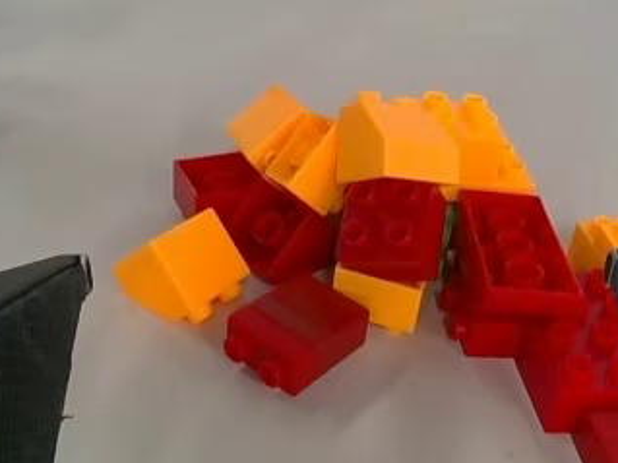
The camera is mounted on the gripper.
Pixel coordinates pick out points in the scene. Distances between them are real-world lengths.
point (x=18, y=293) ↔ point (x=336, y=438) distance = 0.162 m.
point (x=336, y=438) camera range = 0.230 m.
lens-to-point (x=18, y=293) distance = 0.083 m.
